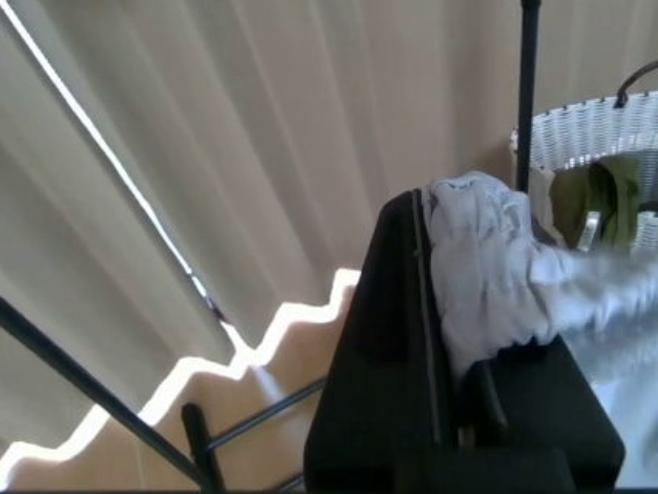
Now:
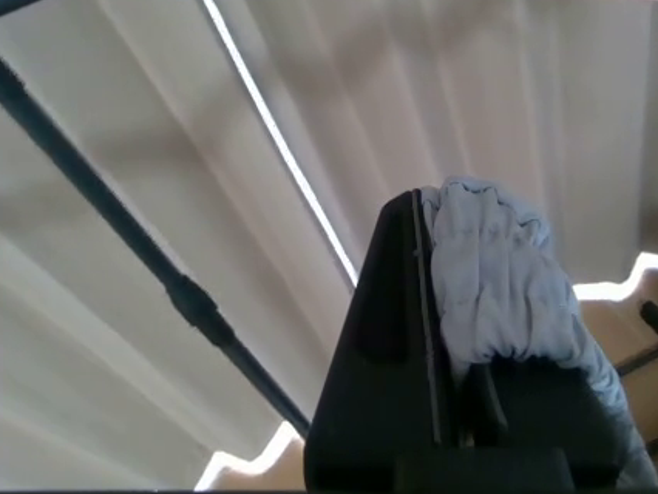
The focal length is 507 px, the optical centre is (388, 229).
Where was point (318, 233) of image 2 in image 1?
[101, 166]
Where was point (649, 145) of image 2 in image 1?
[454, 95]
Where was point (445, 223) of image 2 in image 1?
on the gripper
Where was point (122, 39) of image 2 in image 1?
out of view
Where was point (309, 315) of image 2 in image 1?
[111, 268]
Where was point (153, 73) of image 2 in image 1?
out of view
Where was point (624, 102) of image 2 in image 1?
[422, 47]
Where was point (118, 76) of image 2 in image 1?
out of view
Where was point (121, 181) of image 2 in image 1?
out of view
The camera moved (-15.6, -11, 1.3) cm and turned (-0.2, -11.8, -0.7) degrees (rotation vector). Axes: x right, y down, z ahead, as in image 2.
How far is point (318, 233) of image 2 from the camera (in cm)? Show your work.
Match in image 1: (101, 166)
Lens distortion: small
Corrected for the turn = (101, 166) rotated by (0.2, 11.8, 0.7) degrees = (227, 167)
Shift in x = 227 − 318 = -91 px
Pixels from centre = 227 − 388 = -161 px
Depth = (focal length × move right − pixels from centre × move ahead) ÷ shift = (507 × (-15.6) − (-161) × 1.3) ÷ (-91) = (-7909.2 − (-209.3)) ÷ (-91) = -7699.9 ÷ (-91) = 84.6 cm
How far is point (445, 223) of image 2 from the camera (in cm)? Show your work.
Match in image 1: it moves with the camera, so can't triangulate
Estimated depth ≈ 9.1 cm
